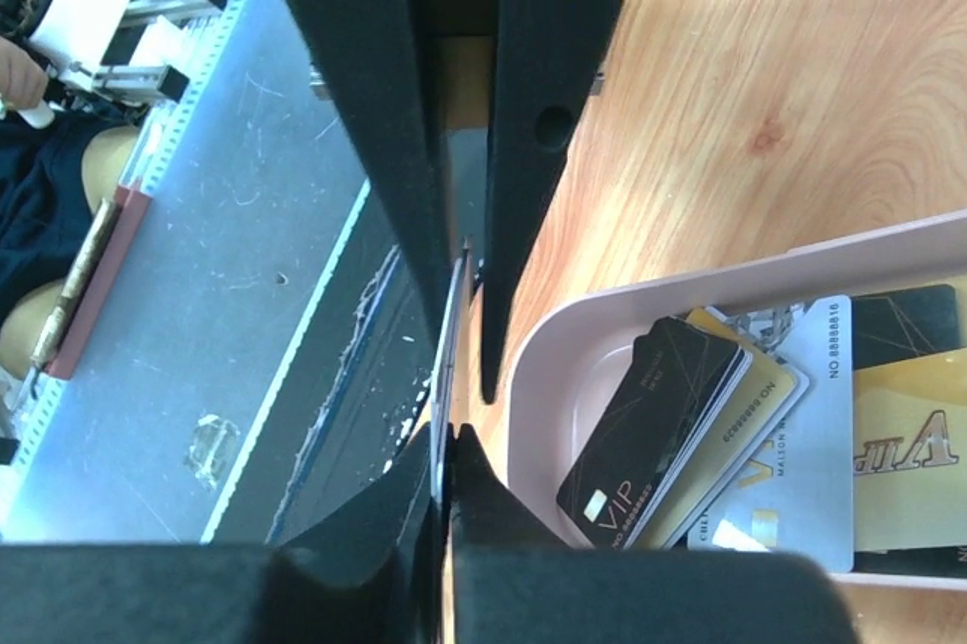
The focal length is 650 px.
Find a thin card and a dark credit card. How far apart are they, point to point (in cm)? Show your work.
Thin card: pixel (781, 509), depth: about 19.9 cm
Dark credit card: pixel (906, 329), depth: about 19.6 cm
Offset across the image: about 6.7 cm
Depth offset = 19.9 - 19.6 = 0.3 cm
Distance = sqrt(offset across the image^2 + depth offset^2) = sqrt(6.7^2 + 0.3^2) = 6.7 cm
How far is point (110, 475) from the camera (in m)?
0.53
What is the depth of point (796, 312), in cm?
21.4
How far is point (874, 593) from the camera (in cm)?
20.0
